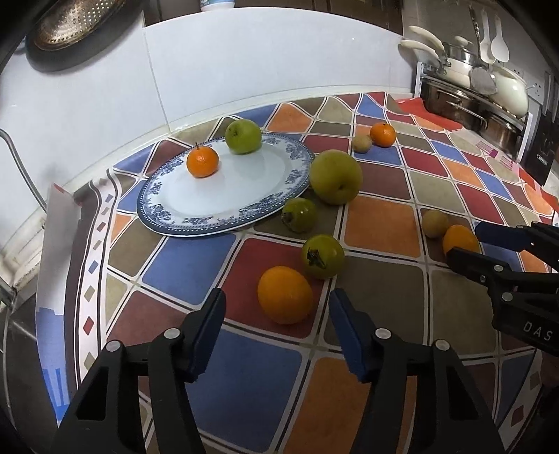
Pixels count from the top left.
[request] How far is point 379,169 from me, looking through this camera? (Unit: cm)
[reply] It's about 23.4 cm away.
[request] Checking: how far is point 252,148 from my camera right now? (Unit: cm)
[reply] Close to 26.9 cm.
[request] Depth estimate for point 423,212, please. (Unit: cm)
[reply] Looks like 17.8 cm.
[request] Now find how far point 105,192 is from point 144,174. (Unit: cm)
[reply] 7.8 cm or so.
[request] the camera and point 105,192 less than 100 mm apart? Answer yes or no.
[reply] no
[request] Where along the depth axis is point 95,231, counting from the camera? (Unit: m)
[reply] 0.214 m from the camera.
